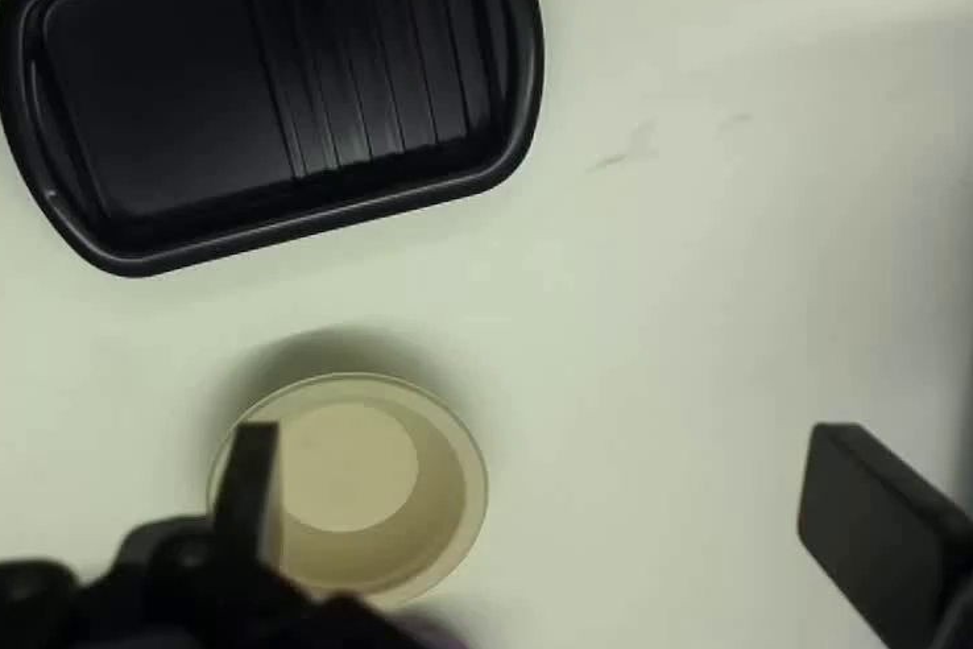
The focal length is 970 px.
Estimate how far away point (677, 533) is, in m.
0.615
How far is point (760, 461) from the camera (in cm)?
59.7
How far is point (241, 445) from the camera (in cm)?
14.7
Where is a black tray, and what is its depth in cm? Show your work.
Position in the image: (269, 61)
Opposite edges: (9, 142), (537, 5)
Apparent size = √((537 − 9)² + (142 − 5)²) = 545 px
Real size ≈ 26.1 cm
Depth = focal length × real size / apparent size = 970 × 26.1 / 545 = 46.5 cm
